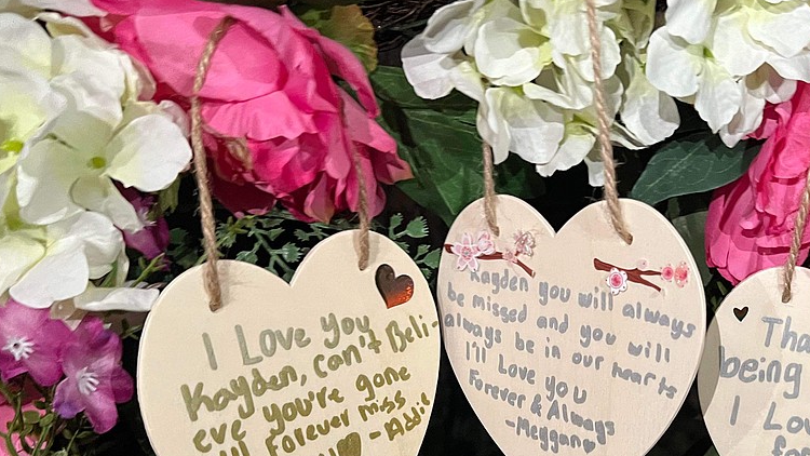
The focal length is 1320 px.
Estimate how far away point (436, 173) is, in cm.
48.2
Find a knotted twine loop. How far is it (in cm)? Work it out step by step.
Position in the image: (203, 169)
Opposite edges: (210, 309), (217, 24)
Span in the image = sqrt((217 - 210)^2 + (309 - 24)^2) = 285 px
Actual span ≈ 9.1 cm
Distance from the camera = focal length * actual span / span in the image = 1320 * 9.1 / 285 = 42.1 cm
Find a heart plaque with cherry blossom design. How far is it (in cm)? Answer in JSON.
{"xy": [571, 336], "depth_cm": 46.7}
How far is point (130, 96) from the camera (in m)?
0.409
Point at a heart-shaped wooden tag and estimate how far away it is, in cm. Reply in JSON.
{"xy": [295, 392], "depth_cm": 44.6}
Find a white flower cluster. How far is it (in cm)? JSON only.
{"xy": [545, 45], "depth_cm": 43.2}
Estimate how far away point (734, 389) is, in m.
0.471
